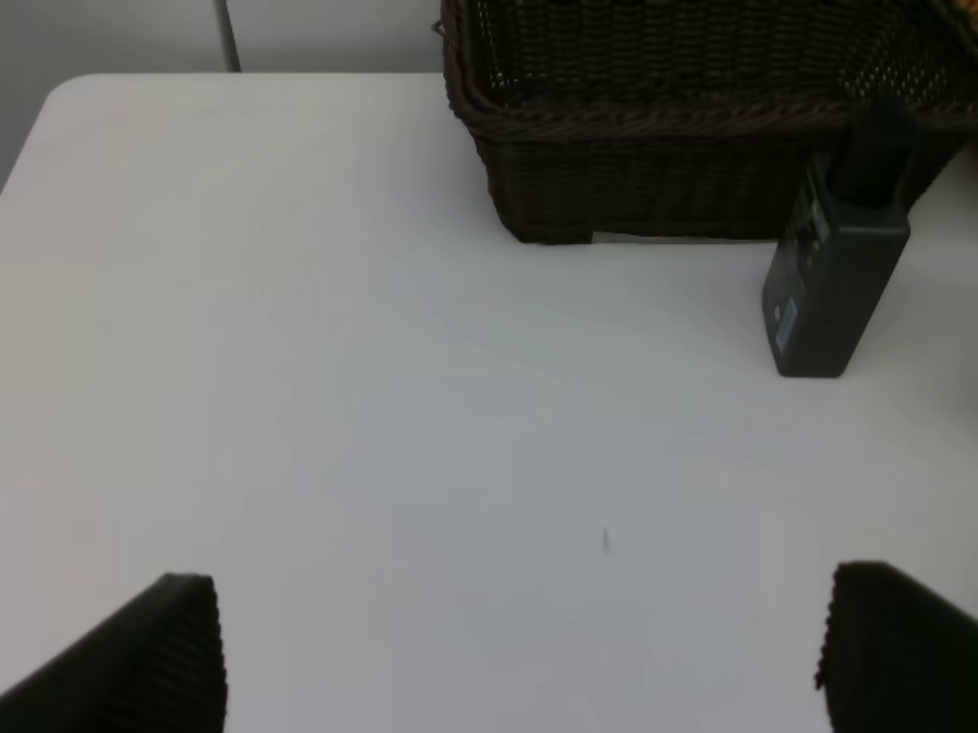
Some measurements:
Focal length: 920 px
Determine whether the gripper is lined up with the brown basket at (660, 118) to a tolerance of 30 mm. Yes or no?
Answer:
no
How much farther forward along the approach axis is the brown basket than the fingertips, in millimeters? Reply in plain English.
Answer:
That'd be 366 mm.
